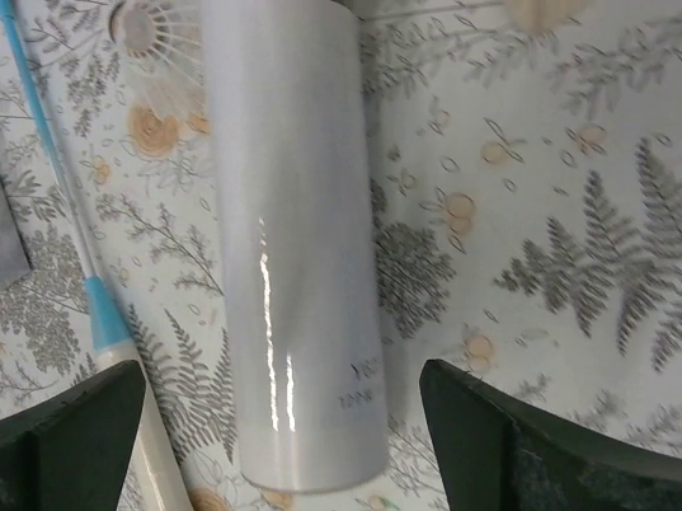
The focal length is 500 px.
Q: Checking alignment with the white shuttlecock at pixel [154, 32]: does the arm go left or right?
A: left
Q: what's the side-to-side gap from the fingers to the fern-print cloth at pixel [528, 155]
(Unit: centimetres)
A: 9.8 to the right
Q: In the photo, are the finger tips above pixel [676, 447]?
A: yes
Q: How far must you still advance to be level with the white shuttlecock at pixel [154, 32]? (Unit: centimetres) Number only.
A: 21.5
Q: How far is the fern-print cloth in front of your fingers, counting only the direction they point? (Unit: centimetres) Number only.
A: 8.9
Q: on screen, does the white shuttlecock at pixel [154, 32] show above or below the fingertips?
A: above
